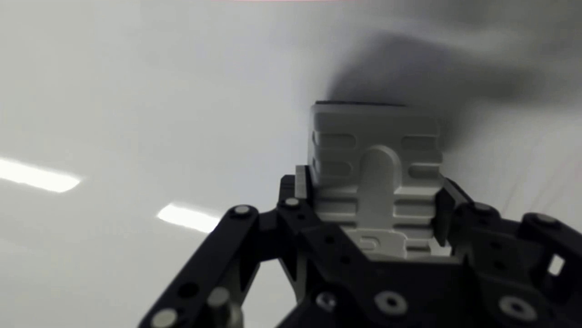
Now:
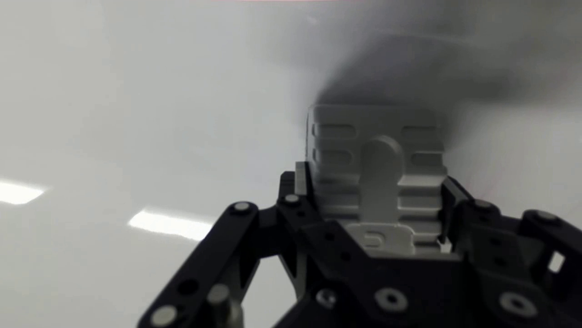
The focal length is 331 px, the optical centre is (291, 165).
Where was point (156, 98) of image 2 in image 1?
[200, 129]
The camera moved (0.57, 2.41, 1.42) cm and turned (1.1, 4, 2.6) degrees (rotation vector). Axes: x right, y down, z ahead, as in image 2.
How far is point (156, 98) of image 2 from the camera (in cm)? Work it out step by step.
Same point in image 1: (200, 129)
Lens distortion: small
Without the rotation = (200, 129) rotated by (-1.1, -4, -2.6) degrees = (173, 139)
Shift in y = 139 - 98 = 41 px
Pixels from centre = 139 - 165 = -26 px
Depth = (focal length * move down - pixels from centre * move ahead) / shift = (331 * 2.41 - (-26) * 1.42) / 41 = (797.71 - (-36.92)) / 41 = 834.63 / 41 = 20.4 cm
